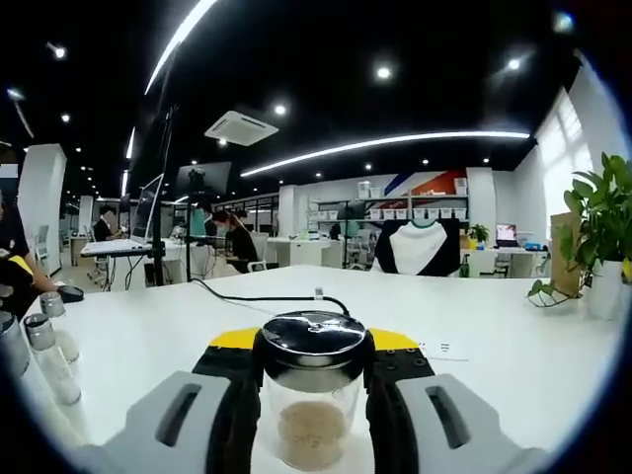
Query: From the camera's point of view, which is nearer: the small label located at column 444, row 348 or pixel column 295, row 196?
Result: The small label located at column 444, row 348
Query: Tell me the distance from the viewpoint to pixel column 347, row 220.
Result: ~3.66 metres
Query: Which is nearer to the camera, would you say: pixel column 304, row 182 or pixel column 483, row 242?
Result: Pixel column 483, row 242
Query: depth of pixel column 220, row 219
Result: ~2.32 metres
